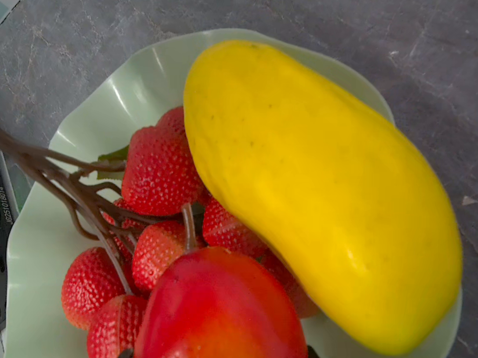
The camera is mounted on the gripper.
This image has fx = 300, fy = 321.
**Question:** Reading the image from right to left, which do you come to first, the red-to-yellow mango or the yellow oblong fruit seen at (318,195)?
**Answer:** the yellow oblong fruit

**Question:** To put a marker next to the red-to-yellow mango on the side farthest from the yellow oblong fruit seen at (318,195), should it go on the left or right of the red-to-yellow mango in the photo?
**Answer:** left

